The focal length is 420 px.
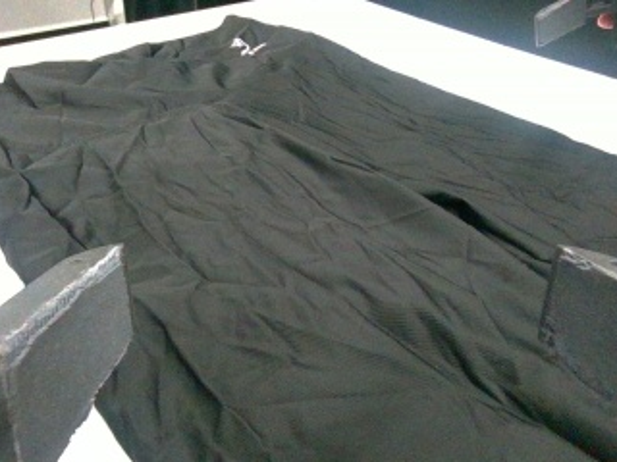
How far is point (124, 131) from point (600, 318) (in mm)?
268

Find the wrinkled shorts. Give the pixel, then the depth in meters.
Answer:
(305,239), 0.219 meters

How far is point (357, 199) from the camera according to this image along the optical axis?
246 mm

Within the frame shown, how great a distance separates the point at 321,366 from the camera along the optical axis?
16.8 centimetres

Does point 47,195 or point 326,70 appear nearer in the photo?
point 47,195

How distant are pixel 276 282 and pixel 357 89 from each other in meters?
0.229

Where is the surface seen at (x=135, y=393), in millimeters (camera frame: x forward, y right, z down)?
(149, -63, 59)

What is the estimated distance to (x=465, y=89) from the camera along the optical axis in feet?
1.332

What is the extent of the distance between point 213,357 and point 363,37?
432mm

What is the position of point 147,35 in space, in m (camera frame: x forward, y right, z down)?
(0.459, -0.179, -0.218)

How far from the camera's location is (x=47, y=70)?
310 mm

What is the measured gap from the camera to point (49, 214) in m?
0.197

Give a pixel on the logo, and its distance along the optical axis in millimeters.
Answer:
[245,47], 394 millimeters

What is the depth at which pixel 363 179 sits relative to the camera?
0.837 feet

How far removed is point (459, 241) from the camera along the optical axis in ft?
0.747

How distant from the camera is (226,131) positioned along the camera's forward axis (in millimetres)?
281

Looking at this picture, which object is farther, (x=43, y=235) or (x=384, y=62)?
(x=384, y=62)

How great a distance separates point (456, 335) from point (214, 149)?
7.01 inches
